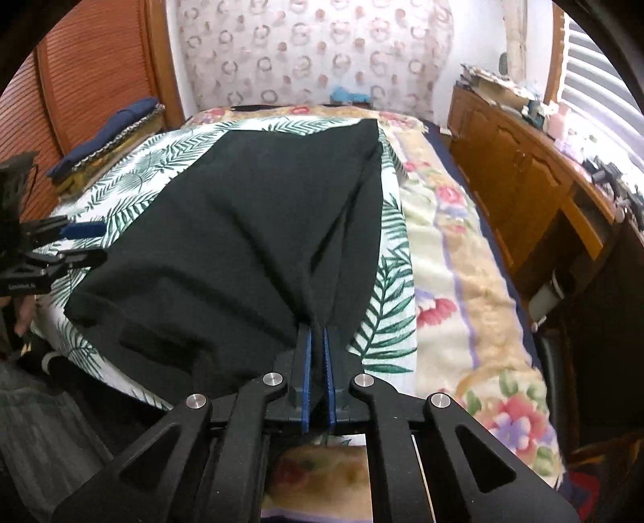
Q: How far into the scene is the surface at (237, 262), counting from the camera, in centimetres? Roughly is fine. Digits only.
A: 16
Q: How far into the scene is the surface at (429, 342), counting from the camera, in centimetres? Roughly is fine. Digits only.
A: 40
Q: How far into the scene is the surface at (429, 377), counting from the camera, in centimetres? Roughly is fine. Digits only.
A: 37
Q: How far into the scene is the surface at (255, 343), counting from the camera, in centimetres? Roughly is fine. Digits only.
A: 13
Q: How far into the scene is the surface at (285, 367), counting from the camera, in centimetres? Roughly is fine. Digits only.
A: 8
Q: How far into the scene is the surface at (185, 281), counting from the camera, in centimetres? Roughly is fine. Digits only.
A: 15
